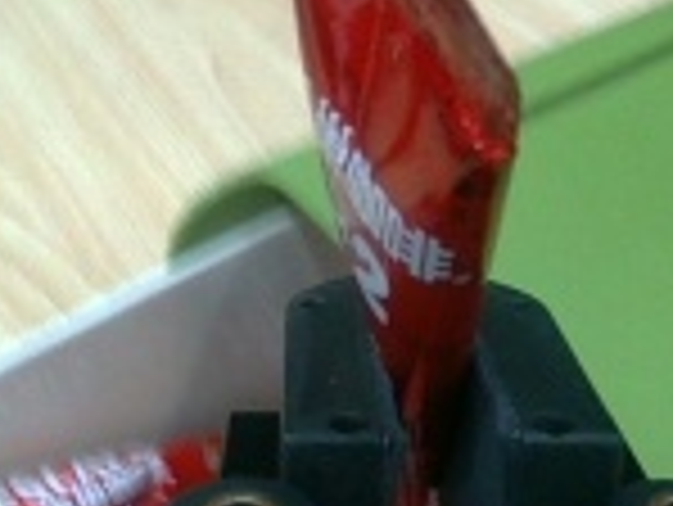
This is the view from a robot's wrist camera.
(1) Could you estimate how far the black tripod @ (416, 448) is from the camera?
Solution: black tripod not found
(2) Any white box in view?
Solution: yes
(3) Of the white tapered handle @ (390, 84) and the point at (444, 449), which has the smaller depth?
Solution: not in this picture
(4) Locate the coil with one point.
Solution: coil not found
